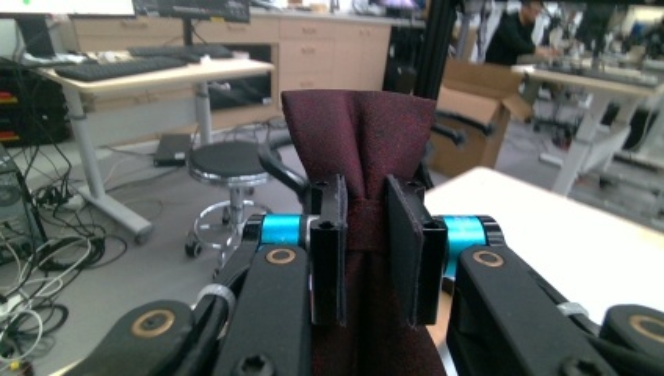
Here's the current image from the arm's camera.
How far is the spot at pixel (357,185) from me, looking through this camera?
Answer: Around 109 millimeters.
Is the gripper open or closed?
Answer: The gripper is closed around a piece of fabric.
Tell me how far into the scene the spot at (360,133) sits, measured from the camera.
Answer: It's 115 millimeters away.
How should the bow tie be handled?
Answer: Gently, by its middle, without creasing it.
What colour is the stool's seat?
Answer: The stool's seat is black.
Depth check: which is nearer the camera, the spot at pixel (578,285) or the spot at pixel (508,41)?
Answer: It's the spot at pixel (578,285).
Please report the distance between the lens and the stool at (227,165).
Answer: The stool at (227,165) sits about 1080 millimeters away.
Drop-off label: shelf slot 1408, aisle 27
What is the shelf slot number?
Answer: Slot 1408
